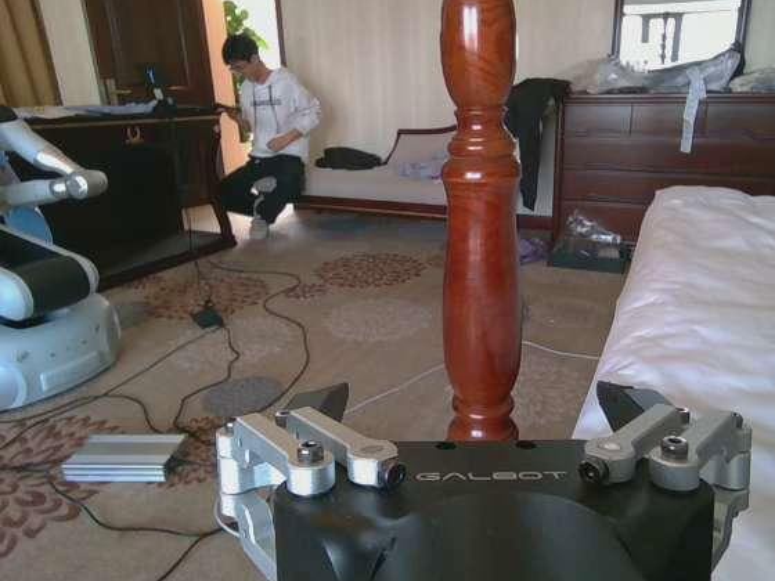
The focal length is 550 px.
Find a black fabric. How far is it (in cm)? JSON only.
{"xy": [336, 157], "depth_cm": 388.4}
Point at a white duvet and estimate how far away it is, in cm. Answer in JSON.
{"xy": [752, 313], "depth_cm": 69.8}
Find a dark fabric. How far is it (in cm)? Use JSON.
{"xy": [530, 96], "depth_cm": 274.2}
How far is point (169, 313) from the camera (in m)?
2.350
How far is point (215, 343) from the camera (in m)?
2.071
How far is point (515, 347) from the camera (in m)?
0.657
